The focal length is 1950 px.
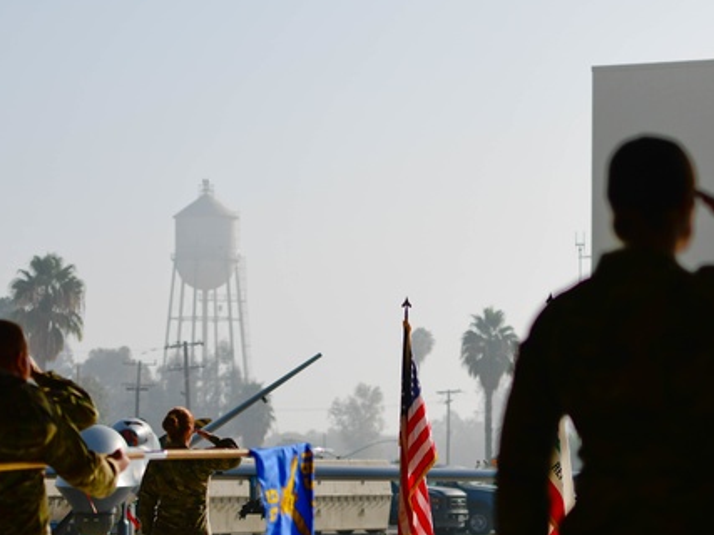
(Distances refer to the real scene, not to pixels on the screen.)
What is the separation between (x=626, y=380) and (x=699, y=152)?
65849 mm

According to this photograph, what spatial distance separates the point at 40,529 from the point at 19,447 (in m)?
1.30

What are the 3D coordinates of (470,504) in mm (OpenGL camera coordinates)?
(3168, -6595, -54213)

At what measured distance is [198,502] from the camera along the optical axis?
46.0 feet

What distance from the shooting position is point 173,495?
14.0 meters

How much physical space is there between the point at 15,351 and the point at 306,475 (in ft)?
26.5

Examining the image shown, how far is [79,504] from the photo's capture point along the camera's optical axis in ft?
54.8

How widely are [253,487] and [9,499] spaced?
23.5m

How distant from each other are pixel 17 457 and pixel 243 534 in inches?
1757

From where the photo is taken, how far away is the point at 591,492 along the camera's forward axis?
3974mm

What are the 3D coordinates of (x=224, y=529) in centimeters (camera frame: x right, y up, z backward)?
(-324, -642, -4799)

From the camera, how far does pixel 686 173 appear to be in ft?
13.5

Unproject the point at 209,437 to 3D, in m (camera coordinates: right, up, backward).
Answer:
(-1.17, -1.35, -15.54)

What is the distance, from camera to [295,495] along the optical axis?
15187mm

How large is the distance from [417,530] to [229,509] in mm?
33608

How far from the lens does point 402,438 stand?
47.3 feet

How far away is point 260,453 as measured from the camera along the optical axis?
14.8 metres

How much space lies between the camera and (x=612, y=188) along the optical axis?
13.6ft
